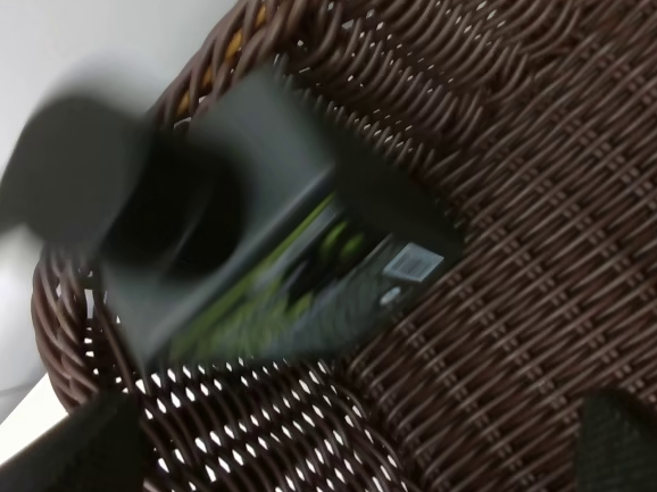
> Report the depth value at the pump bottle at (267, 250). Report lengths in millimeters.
140 millimeters
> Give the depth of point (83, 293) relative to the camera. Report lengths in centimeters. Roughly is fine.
19 centimeters
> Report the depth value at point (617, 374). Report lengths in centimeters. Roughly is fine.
22 centimeters
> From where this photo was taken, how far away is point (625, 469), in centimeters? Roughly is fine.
10 centimeters
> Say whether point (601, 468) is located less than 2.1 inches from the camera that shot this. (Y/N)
N
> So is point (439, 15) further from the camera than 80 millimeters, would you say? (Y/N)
Y
